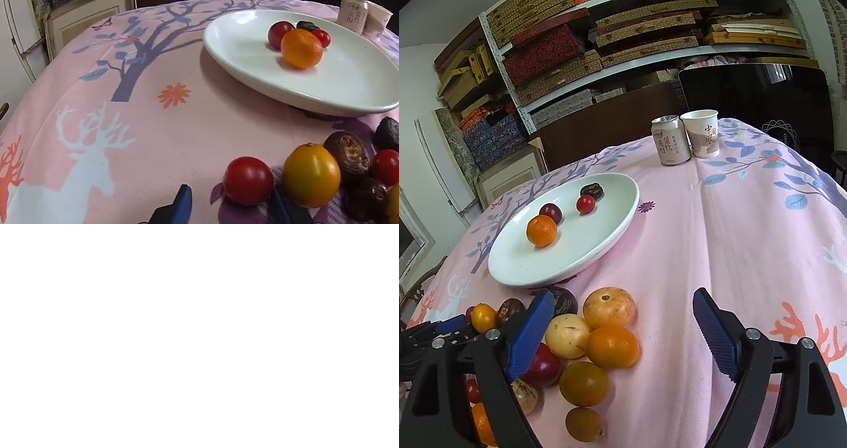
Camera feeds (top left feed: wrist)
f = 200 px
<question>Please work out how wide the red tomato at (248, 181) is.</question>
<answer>Around 2.9 cm</answer>
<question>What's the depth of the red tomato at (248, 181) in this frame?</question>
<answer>Around 10.8 cm</answer>
